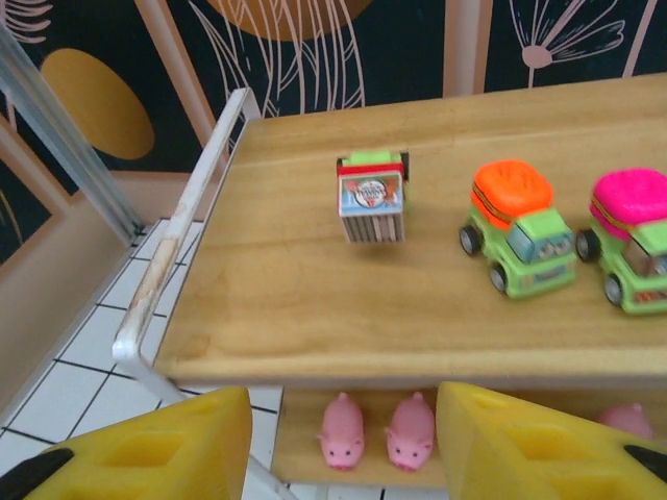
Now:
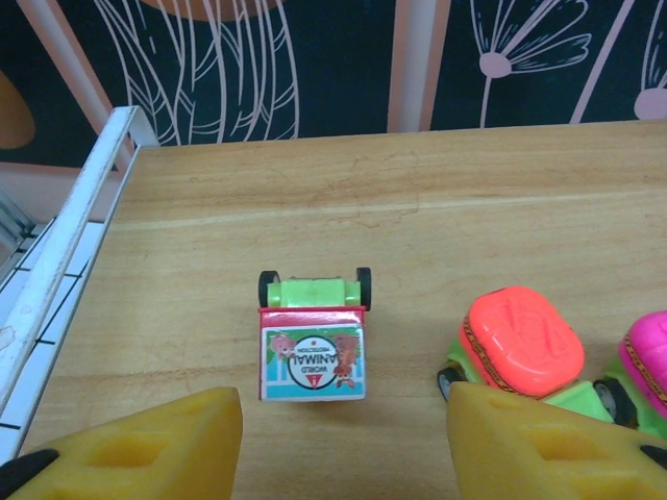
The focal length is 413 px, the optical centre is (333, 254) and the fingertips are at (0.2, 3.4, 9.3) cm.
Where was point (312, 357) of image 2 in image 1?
[370, 191]
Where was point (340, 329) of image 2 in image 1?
[387, 176]
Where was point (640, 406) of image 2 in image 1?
[603, 239]
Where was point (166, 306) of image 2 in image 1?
[271, 208]
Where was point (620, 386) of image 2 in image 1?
[592, 232]
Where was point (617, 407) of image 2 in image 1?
[588, 246]
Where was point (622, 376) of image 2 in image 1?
[594, 224]
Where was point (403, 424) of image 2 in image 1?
[431, 264]
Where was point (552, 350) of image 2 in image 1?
[527, 187]
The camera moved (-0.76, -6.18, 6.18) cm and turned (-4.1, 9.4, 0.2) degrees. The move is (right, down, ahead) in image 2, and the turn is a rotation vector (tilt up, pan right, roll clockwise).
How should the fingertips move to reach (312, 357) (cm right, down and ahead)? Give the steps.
Match in image 1: (370, 191)
Lens distortion: small
With the camera's turn undone = (370, 191) rotated by (4.1, -9.4, -0.2) degrees = (302, 160)
Parallax in y = 160 - 357 = -197 px
Pixels from centre = 160 - 254 = -94 px
Depth = (focal length * move down - pixels from centre * move ahead) / parallax = (413 * (-6.18) - (-94) * 6.18) / (-197) = (-2552.34 - (-580.92)) / (-197) = -1971.42 / (-197) = 10.0 cm
Right of the camera = (x - centre x) * depth / focal length = (312 - 333) * 10.0 / 413 = -0.5 cm
Down from the camera = (y - centre y) * depth / focal length = (357 - 254) * 10.0 / 413 = 2.5 cm
Offset = (right, down, depth) - fingertips = (-0.5, 2.5, 10.0) - (0.2, 3.4, 9.3) = (-0.7, -0.9, 0.7) cm
Would the fingertips close on that exact spot? maybe
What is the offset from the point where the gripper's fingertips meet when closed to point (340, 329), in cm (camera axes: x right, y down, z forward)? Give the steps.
Match in image 1: (387, 176)
Lens distortion: small
With the camera's turn undone = (387, 176) rotated by (4.1, -9.4, -0.2) degrees = (319, 146)
Parallax in y = 146 - 329 = -183 px
Pixels from centre = 146 - 254 = -108 px
Depth = (focal length * move down - pixels from centre * move ahead) / parallax = (413 * (-6.18) - (-108) * 6.18) / (-183) = (-2552.34 - (-667.44)) / (-183) = -1884.9 / (-183) = 10.3 cm
Right of the camera = (x - centre x) * depth / focal length = (340 - 333) * 10.3 / 413 = 0.2 cm
Down from the camera = (y - centre y) * depth / focal length = (329 - 254) * 10.3 / 413 = 1.9 cm
Offset = (right, down, depth) - fingertips = (0.2, 1.9, 10.3) - (0.2, 3.4, 9.3) = (0.0, -1.5, 1.0) cm
Would the fingertips close on that exact spot? no
